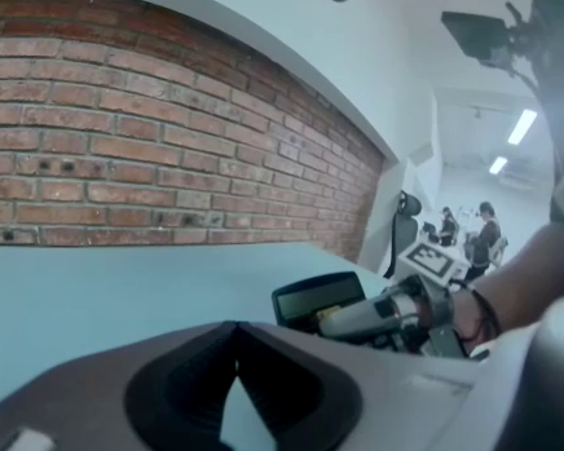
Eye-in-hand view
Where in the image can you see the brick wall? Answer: [101, 176]
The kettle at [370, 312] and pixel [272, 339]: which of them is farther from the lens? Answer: not in view
